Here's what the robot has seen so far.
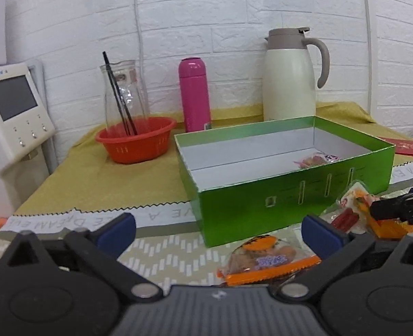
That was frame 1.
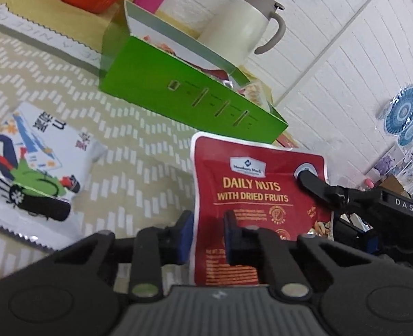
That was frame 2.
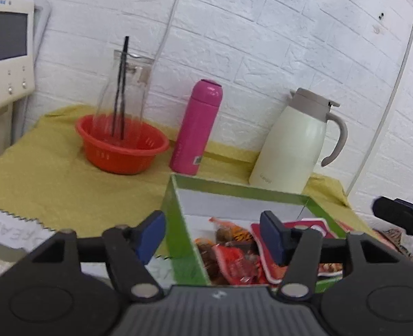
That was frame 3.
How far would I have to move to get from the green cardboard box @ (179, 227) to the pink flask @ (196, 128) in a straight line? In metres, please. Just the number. 0.267
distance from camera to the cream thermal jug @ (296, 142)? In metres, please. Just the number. 0.522
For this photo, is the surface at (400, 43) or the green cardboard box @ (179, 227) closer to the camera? green cardboard box @ (179, 227)
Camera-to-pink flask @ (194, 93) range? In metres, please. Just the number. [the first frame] 0.553
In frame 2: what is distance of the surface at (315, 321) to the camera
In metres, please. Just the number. 0.047
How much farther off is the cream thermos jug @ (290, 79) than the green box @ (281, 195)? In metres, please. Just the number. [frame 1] 0.265
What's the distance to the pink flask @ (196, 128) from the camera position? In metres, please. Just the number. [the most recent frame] 0.510
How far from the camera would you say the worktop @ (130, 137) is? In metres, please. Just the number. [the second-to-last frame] 0.230
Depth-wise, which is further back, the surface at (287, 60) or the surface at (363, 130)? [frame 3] surface at (363, 130)
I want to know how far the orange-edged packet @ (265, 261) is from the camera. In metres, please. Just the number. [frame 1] 0.176
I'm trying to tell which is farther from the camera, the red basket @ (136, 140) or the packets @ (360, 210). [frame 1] red basket
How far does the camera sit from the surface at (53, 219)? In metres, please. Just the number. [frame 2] 0.108
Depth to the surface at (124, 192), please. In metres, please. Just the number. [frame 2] 0.179
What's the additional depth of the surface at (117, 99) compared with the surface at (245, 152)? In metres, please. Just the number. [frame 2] 0.071
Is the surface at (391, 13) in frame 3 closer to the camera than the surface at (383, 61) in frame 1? yes
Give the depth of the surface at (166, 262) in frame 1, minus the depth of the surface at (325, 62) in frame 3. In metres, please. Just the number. -0.312
